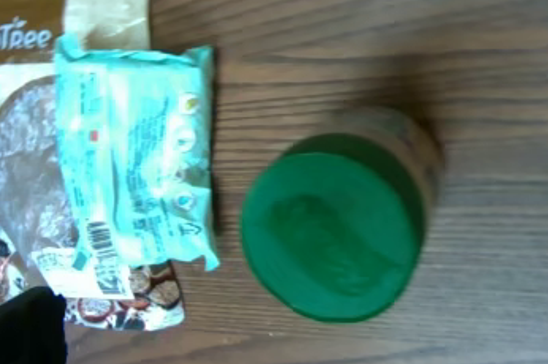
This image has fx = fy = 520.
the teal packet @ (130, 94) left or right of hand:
Left
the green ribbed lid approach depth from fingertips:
7.7 cm
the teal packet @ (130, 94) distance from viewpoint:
24.0 cm
